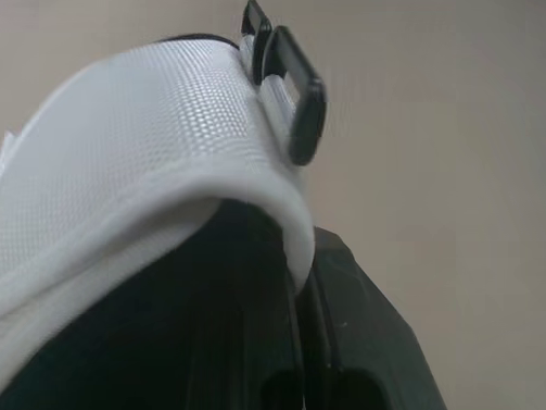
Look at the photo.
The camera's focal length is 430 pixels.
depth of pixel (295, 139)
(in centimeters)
The distance between the lens and pixel (295, 139) is 7.2 cm.

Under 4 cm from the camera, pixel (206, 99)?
nope

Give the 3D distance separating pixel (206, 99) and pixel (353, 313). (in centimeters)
Going straight from pixel (206, 99) to pixel (353, 313) covers 4.8 cm.

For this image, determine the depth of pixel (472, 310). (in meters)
The depth of pixel (472, 310) is 0.125 m.

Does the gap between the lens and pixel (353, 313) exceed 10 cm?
nope

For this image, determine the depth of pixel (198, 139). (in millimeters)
In this image, the depth of pixel (198, 139) is roughly 72 mm.

